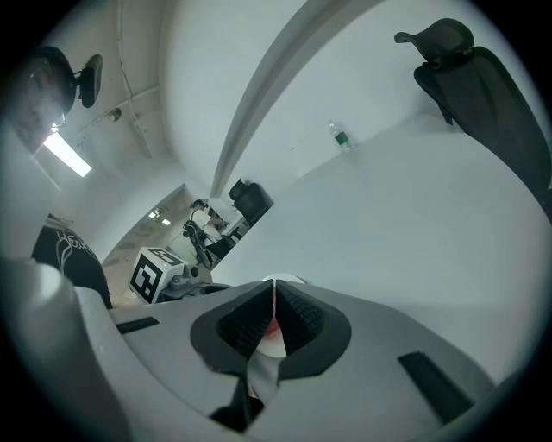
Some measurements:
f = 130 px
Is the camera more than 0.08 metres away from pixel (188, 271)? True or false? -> True.
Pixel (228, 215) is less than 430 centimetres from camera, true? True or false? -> True.
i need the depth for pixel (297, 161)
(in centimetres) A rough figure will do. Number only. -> 101
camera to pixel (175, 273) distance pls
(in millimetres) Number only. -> 150
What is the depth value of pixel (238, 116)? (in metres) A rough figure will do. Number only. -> 0.86
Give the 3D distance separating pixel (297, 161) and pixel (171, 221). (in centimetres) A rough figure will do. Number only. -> 518
